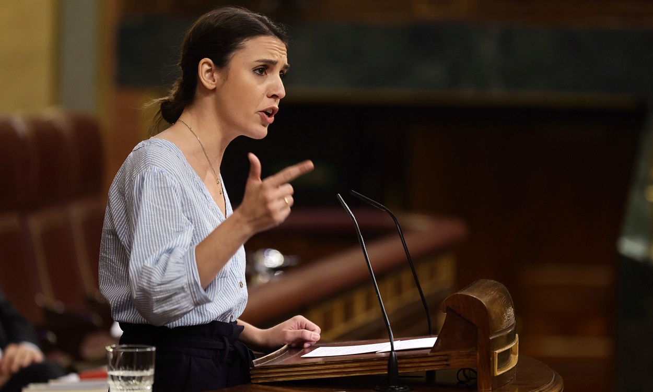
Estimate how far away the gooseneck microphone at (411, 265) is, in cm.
786.4
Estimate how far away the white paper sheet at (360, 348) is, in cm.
785.7
